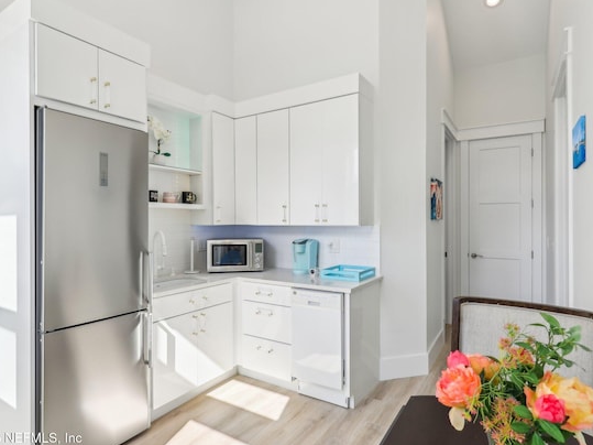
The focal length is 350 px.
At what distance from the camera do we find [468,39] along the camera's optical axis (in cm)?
418

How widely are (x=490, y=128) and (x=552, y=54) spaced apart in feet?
4.62

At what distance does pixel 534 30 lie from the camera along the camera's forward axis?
12.6 feet

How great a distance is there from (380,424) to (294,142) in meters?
2.29

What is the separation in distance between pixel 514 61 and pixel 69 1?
15.3ft

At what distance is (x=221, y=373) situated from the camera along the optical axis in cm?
298

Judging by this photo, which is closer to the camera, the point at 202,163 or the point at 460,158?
the point at 202,163

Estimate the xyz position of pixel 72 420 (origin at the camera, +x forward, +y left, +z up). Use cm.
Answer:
(195, 120, -106)

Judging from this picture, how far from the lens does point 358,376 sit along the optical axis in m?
2.65

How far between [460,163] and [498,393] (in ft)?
14.8

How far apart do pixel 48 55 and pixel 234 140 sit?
175 cm

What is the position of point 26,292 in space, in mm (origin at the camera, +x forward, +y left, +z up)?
(1874, 1380, -359)

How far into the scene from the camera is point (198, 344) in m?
2.76

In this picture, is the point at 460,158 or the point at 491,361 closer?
the point at 491,361

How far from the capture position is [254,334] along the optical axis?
304 cm

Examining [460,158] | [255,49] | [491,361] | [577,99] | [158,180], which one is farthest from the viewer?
[460,158]

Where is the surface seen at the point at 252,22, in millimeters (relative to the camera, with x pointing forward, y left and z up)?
(3896, 476, 2187)

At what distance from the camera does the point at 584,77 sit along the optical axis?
158 centimetres

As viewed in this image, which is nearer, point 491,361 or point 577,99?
point 491,361

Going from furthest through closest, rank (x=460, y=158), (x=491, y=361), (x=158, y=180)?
(x=460, y=158) > (x=158, y=180) > (x=491, y=361)

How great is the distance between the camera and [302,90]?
305 cm

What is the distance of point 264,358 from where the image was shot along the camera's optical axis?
117 inches

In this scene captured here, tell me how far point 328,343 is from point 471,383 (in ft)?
6.94
